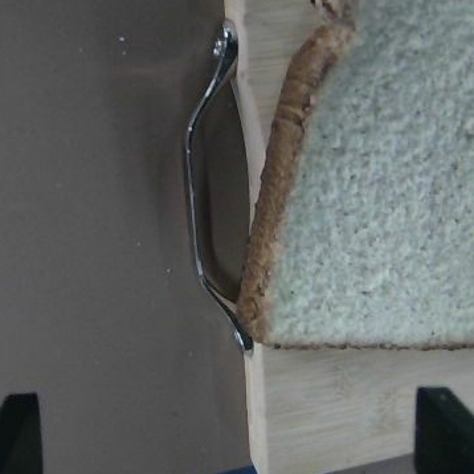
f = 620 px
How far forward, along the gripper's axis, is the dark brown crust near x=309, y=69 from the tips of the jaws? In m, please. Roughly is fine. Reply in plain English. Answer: The approach depth from the fingertips to the dark brown crust near x=309, y=69 is about 0.03 meters.
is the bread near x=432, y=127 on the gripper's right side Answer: Yes
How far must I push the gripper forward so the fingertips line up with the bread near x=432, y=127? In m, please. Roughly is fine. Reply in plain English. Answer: Along where the gripper points, the separation between its tips and the bread near x=432, y=127 is 0.04 meters.
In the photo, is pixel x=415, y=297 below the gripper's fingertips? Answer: No.
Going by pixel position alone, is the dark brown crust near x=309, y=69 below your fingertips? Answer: No.
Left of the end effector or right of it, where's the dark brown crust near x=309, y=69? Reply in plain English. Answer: Relative to my fingers, the dark brown crust near x=309, y=69 is on my right.
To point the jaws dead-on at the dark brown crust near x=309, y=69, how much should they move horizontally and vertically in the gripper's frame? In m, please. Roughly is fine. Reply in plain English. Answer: Aligning the claw with the dark brown crust near x=309, y=69 in the tool frame takes 0.03 meters to the right and 0.09 meters up.
